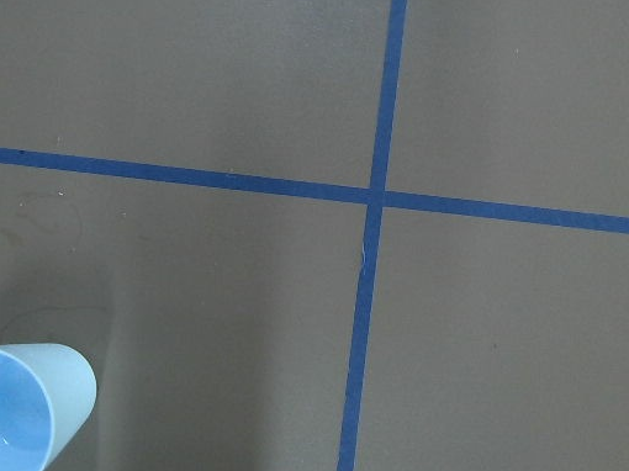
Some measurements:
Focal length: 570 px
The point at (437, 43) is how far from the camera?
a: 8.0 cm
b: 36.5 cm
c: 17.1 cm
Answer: b
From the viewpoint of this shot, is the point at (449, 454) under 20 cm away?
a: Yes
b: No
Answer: b
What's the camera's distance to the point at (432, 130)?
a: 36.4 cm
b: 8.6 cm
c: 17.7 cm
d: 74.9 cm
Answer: a
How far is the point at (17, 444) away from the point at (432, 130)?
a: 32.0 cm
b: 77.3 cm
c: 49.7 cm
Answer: a
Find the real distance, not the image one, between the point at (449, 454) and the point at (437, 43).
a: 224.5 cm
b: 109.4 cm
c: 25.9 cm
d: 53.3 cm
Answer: c
